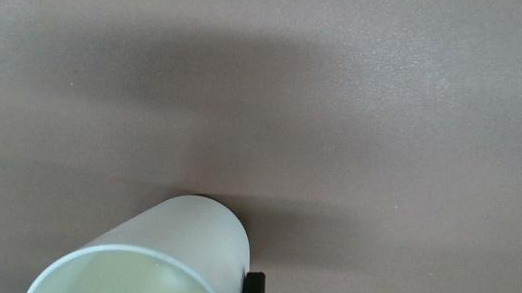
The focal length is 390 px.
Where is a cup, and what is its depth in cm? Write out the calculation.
Position in the image: (176, 260)
Opposite edges: (32, 284), (240, 291)
Size in the image = √((240 − 32)² + (291 − 284)²) = 208 px
Real size ≈ 7.2 cm
Distance from the camera = focal length × real size / size in the image = 390 × 7.2 / 208 = 13.5 cm
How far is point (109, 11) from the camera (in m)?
0.18
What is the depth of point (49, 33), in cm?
18.1
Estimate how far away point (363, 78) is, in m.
0.18
